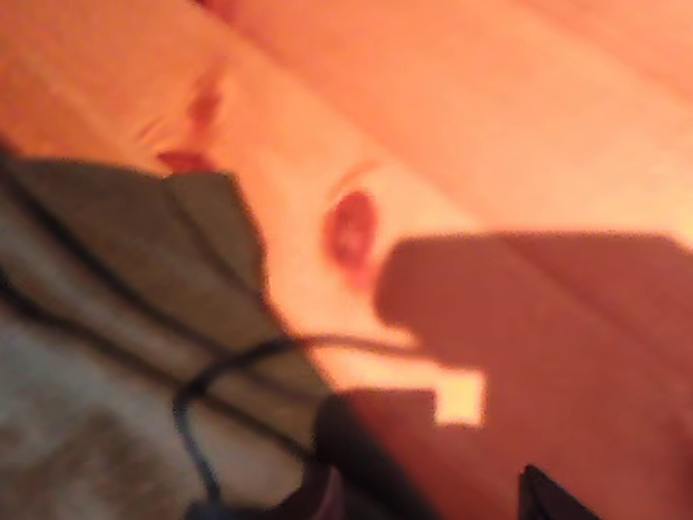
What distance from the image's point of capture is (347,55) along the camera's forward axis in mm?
262

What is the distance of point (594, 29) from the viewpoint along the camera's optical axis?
237 millimetres

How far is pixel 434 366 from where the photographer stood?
0.745ft

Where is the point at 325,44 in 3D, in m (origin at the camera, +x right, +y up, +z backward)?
(-0.006, 0.067, -0.265)

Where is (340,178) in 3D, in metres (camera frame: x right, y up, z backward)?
(-0.002, 0.025, -0.252)

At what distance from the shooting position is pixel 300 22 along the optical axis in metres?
0.27

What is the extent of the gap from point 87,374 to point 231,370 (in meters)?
0.04

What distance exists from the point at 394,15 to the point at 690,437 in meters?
0.15

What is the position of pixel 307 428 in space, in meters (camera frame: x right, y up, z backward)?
(-0.011, -0.048, -0.233)

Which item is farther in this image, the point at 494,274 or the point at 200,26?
the point at 200,26

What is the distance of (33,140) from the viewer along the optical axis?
0.29m

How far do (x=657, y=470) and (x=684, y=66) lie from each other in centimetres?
11.1

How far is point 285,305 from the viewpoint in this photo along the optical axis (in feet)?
0.81

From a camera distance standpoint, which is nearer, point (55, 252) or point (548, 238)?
point (548, 238)

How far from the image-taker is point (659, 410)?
0.20 meters

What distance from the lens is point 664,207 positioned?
21.7 centimetres

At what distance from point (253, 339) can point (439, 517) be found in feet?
0.25

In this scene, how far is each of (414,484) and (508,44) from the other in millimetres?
130

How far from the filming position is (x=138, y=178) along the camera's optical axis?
27.5cm

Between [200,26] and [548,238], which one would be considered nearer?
[548,238]
